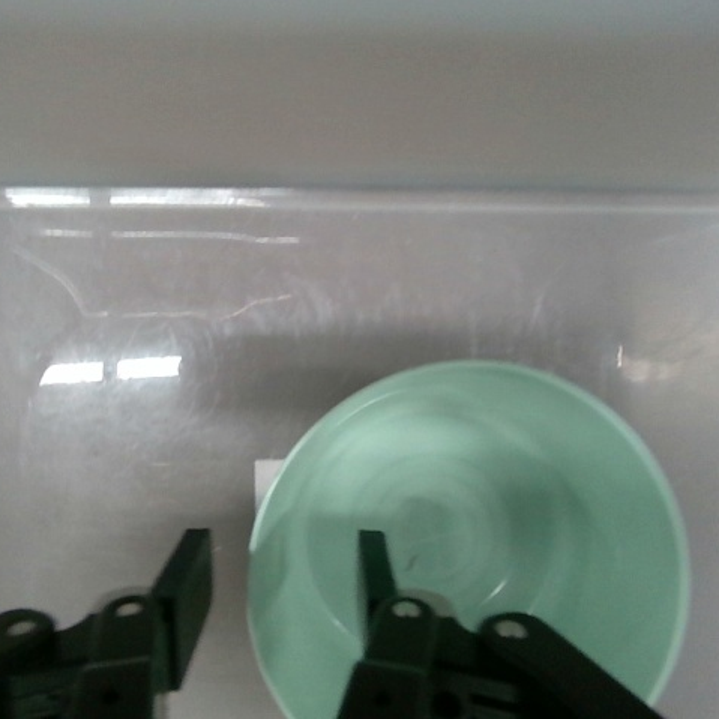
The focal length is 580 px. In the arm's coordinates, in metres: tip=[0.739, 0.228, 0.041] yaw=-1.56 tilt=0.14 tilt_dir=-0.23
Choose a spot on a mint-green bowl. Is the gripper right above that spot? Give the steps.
Mint-green bowl: at (515, 497)
Spot straight below the gripper: (284, 562)
Gap right in the image ~ 0.081 m
Gap up in the image ~ 0.016 m
Image right, in the arm's axes = (cos(yaw), sin(yaw)) = (cos(-1.56), sin(-1.56)) = (0.011, -1.000)
Image up, in the arm's axes = (-sin(yaw), cos(yaw)) = (1.000, 0.011)
Move = gap right * image right + gap up * image up = 0.081 * (0.011, -1.000) + 0.016 * (1.000, 0.011) = (0.017, -0.081) m
Goal = tip + move = (0.739, 0.228) + (0.017, -0.081) = (0.756, 0.147) m
Length of the move = sqrt(0.017**2 + (-0.081)**2) = 0.083 m
Lined up (within 0.02 m)? 0.083 >= 0.02, so no
